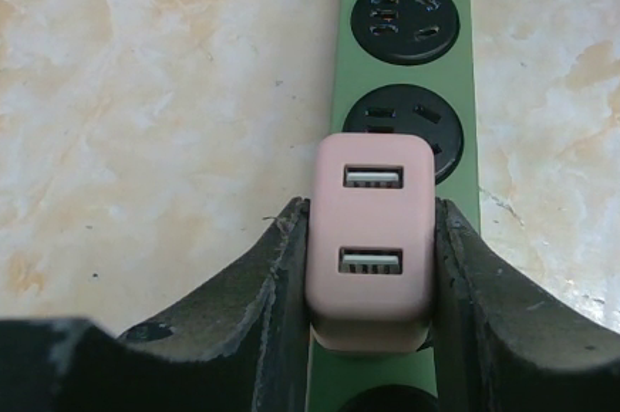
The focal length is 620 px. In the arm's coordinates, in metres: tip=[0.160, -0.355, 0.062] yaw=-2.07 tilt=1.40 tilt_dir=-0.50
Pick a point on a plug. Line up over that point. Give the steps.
Plug: at (369, 279)
Going straight down, the gripper lands at: (372, 216)
Offset right in the picture ≈ 0.000 m
Offset up in the picture ≈ -0.023 m
Picture right, in the arm's axes = (cos(yaw), sin(yaw)) = (cos(-2.07), sin(-2.07)) = (-0.479, -0.878)
Picture up, in the arm's axes = (-sin(yaw), cos(yaw)) = (0.878, -0.479)
Move = offset right × picture right + offset up × picture up = 0.000 × (-0.479, -0.878) + (-0.023) × (0.878, -0.479) = (-0.020, 0.011) m
New position = tip + move = (0.160, -0.355) + (-0.020, 0.011) = (0.140, -0.344) m
Length of the move = √((-0.020)² + 0.011²) = 0.023 m
Lined up to begin with (within 0.02 m)? 0.023 ≥ 0.02, so no
